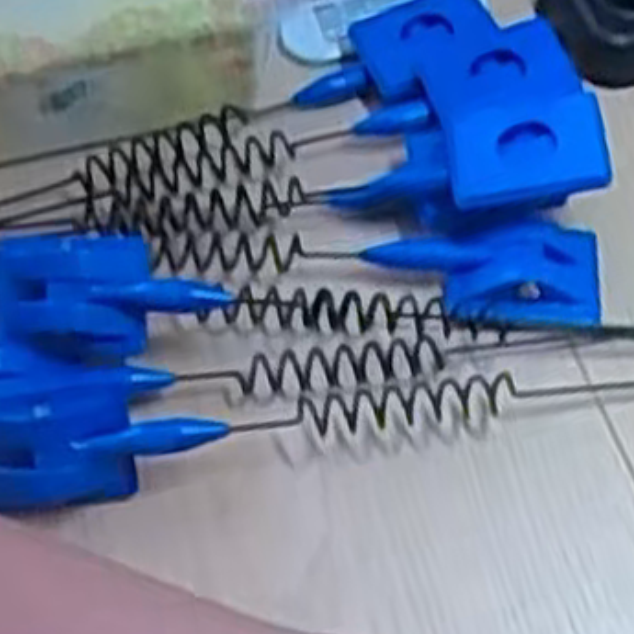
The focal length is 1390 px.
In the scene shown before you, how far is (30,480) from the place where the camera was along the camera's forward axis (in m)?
0.37

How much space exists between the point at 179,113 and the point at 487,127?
3.95 inches

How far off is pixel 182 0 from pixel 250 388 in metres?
0.12

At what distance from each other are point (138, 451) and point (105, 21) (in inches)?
5.17

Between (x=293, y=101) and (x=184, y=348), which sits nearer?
(x=184, y=348)

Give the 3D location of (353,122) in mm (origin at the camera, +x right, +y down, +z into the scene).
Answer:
(12, -63, 453)

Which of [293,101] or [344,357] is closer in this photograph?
[344,357]

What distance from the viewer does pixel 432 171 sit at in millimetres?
422

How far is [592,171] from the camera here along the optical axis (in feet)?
1.31

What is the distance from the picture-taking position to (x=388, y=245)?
41.9 centimetres

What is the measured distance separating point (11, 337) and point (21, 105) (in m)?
0.08

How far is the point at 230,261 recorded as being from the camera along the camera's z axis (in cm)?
42.8

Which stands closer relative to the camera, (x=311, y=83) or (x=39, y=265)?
(x=39, y=265)

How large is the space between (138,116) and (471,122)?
0.349 feet

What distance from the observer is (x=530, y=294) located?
408mm

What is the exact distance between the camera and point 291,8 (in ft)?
1.61

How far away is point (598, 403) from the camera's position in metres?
0.40

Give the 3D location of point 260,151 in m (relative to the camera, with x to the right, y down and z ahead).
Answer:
(-0.018, -0.053, 0.444)

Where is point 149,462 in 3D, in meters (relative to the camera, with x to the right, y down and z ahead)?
(-0.047, 0.040, 0.386)

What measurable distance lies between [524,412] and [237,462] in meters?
0.08

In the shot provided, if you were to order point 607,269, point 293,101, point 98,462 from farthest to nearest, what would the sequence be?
point 293,101 → point 607,269 → point 98,462

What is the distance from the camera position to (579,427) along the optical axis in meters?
0.40

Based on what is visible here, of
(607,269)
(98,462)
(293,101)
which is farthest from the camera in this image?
(293,101)
